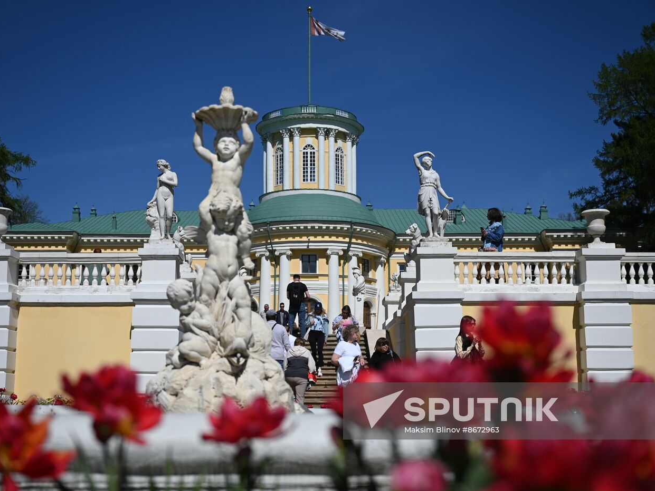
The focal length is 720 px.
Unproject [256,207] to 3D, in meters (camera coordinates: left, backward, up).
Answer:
(5.22, -52.86, 2.84)

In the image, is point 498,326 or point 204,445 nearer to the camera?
point 498,326

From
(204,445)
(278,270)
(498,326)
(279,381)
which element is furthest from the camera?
(278,270)

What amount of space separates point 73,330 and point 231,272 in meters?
8.45

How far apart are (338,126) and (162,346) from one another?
42.9m

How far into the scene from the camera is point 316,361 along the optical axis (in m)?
16.1

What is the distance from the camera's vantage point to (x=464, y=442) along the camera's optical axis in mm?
1938

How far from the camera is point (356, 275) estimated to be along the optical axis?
91.6ft

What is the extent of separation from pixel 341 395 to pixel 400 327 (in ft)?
47.1

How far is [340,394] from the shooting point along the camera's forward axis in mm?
2372

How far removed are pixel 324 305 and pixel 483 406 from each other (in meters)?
46.2

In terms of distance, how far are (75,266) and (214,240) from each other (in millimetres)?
8657

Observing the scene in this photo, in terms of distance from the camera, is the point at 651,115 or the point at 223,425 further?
the point at 651,115

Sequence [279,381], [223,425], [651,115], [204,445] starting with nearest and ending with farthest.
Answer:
1. [223,425]
2. [204,445]
3. [279,381]
4. [651,115]

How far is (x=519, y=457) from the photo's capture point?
1.37 m

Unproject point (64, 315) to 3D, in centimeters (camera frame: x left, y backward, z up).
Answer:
(529, -1436, -141)

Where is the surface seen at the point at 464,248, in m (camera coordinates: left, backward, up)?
(-9.67, -50.93, -0.19)

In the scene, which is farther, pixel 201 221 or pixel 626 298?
pixel 626 298

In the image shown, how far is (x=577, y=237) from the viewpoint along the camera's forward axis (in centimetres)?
4766

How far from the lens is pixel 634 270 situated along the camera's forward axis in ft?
47.3

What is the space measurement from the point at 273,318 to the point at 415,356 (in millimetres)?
2809

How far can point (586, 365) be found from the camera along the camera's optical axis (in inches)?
543

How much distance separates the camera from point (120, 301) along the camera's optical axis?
1428cm
